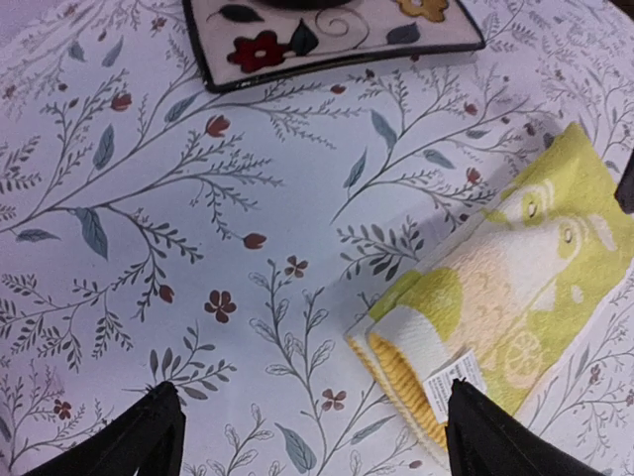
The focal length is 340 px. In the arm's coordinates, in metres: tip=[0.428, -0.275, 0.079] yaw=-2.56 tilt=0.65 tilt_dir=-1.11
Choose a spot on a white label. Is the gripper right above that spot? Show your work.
White label: at (466, 367)
Where the gripper would land: (301, 360)
Error right in the picture ~ 0.081 m
Error up in the picture ~ -0.004 m
Picture right, in the arm's axes = (cos(yaw), sin(yaw)) = (cos(-2.56), sin(-2.56)) = (-0.836, -0.549)
Picture up, in the arm's axes = (-sin(yaw), cos(yaw)) = (0.549, -0.836)
Move = error right * picture right + error up * picture up = 0.081 * (-0.836, -0.549) + (-0.004) * (0.549, -0.836) = (-0.070, -0.041) m
Goal = tip + move = (0.428, -0.275) + (-0.070, -0.041) = (0.358, -0.316) m
Length of the move = sqrt((-0.070)**2 + (-0.041)**2) = 0.081 m
Lined up (within 0.02 m)? 0.081 >= 0.02, so no
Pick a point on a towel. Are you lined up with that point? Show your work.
Towel: at (509, 290)
Where the gripper would land: (301, 360)
Error right in the picture ~ 0.115 m
Error up in the picture ~ 0.035 m
Picture right, in the arm's axes = (cos(yaw), sin(yaw)) = (cos(-2.56), sin(-2.56)) = (-0.836, -0.549)
Picture up, in the arm's axes = (-sin(yaw), cos(yaw)) = (0.549, -0.836)
Move = error right * picture right + error up * picture up = 0.115 * (-0.836, -0.549) + 0.035 * (0.549, -0.836) = (-0.077, -0.092) m
Goal = tip + move = (0.428, -0.275) + (-0.077, -0.092) = (0.351, -0.367) m
Length of the move = sqrt((-0.077)**2 + (-0.092)**2) = 0.120 m
Lined up (within 0.02 m)? 0.120 >= 0.02, so no
